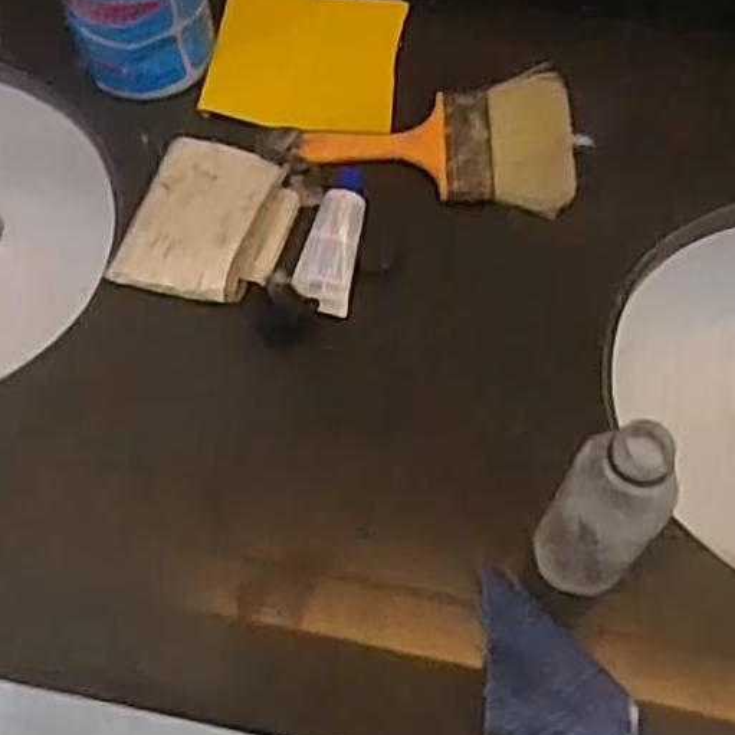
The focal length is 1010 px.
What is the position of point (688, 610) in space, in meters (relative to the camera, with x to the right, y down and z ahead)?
(0.196, 0.148, 0.621)

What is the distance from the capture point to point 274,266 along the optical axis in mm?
717

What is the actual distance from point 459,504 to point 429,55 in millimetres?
563

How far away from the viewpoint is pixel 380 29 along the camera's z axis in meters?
0.81

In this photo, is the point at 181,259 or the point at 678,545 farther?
the point at 181,259

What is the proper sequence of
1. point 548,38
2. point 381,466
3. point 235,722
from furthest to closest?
1. point 548,38
2. point 381,466
3. point 235,722

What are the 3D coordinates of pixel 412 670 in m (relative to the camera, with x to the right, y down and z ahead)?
(0.027, 0.182, 0.609)

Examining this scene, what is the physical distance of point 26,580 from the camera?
63.9cm

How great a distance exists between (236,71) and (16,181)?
1.054 ft

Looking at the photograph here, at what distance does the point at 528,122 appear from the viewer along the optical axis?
0.75 m

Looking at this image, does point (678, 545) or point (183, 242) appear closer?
point (678, 545)

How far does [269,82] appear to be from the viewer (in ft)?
2.57

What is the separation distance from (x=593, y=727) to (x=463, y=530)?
0.458 feet

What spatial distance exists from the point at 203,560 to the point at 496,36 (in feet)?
2.04

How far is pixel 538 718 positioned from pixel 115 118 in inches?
24.23

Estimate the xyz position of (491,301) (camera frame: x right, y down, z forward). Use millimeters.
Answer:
(88, -47, 722)

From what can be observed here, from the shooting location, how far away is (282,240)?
72.8 cm

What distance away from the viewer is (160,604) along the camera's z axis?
0.63 meters

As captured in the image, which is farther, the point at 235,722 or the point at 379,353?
the point at 379,353

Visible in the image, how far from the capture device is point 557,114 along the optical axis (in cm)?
75.2

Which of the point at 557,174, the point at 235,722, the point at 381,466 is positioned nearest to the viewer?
the point at 235,722

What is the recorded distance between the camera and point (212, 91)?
78.6cm

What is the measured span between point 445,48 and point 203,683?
2.273 feet
